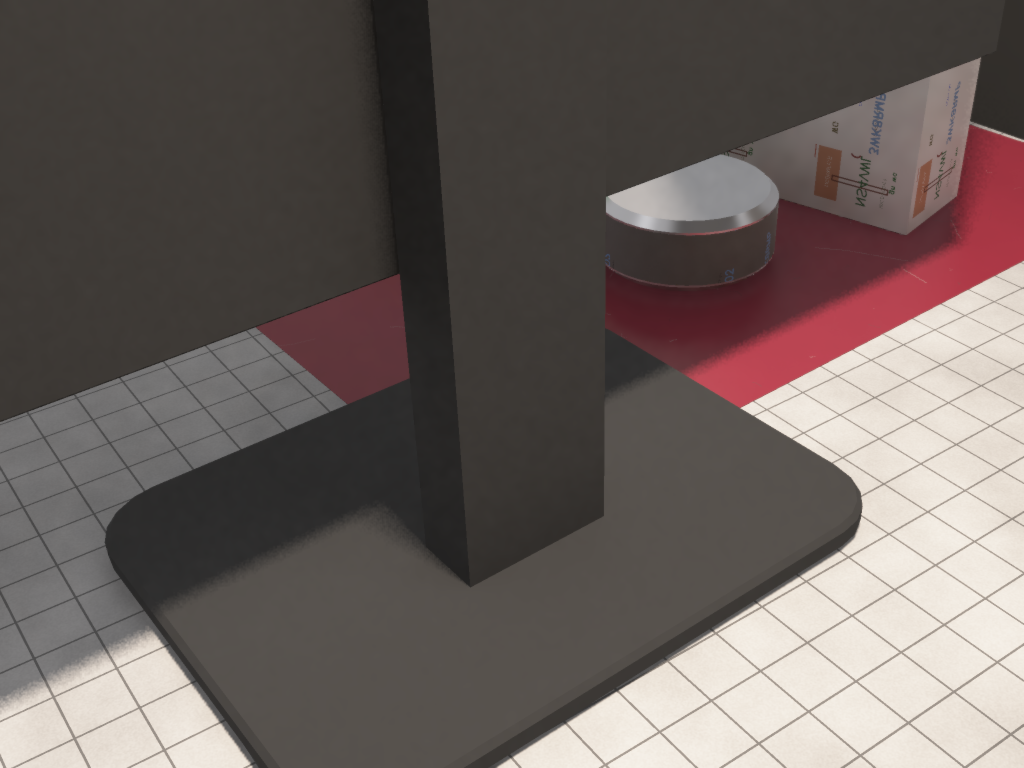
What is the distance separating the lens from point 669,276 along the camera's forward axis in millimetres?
556

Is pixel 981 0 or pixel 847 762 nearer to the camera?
pixel 847 762

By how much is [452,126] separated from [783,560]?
0.588ft

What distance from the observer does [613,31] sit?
365 millimetres

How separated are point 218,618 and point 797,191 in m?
0.380

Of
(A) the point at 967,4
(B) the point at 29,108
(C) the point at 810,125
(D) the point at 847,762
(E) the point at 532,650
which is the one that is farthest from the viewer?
(C) the point at 810,125

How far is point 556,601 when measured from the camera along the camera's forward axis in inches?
15.14

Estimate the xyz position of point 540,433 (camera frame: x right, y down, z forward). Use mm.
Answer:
(9, 15, 380)

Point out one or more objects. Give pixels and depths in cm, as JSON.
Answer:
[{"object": "can", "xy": [694, 226], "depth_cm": 54.4}]

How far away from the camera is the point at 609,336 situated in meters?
0.514

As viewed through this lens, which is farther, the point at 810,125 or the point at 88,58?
the point at 810,125

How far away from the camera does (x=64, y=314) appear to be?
297 millimetres

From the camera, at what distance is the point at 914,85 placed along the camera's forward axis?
563 mm

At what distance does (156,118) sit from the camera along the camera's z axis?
290mm

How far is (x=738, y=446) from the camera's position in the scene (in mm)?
448

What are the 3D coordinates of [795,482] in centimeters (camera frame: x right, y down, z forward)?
(9.7, 3.4, 42.9)

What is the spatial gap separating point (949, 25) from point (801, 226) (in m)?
0.161

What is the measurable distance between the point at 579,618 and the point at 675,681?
3.4 cm
